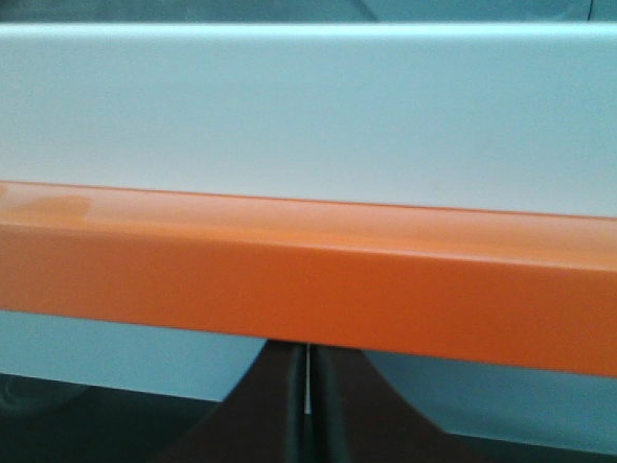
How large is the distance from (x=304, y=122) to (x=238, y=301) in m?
0.040

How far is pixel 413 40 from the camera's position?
98mm

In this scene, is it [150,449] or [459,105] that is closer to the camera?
[459,105]

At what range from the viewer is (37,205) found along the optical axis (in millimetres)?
114

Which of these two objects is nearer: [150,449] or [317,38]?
[317,38]

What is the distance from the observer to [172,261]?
98 millimetres

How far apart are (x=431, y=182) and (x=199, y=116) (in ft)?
0.171

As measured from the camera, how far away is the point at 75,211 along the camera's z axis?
10.9 cm

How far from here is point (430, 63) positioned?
9.9 centimetres

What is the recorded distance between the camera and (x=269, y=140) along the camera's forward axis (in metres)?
0.112

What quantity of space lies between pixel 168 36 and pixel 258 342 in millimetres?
113

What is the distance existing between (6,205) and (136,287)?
0.125 feet

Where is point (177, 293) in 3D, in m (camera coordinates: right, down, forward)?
(-0.025, 0.012, 0.100)

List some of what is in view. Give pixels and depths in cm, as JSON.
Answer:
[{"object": "orange bar", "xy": [304, 284], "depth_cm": 9.4}]

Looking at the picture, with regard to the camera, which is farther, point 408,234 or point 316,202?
point 316,202

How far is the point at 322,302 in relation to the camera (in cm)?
9.4

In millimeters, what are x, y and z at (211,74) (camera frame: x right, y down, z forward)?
(-20, -33, 108)

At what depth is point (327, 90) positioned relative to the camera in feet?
0.344
